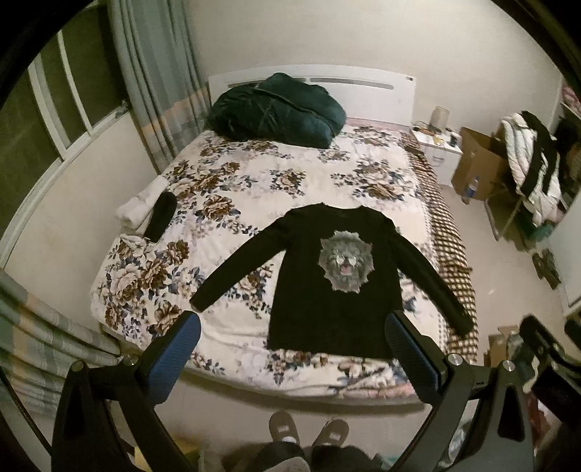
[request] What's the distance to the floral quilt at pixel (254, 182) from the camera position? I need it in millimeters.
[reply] 1158mm
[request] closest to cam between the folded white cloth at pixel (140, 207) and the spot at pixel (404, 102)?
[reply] the folded white cloth at pixel (140, 207)
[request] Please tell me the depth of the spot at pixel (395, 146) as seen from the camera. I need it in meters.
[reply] 1.320m
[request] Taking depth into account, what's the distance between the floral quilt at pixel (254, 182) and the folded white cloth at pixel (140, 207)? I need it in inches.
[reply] 24.8in
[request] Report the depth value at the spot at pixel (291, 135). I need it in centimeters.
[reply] 132.6cm
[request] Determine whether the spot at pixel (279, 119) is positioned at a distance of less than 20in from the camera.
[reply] no
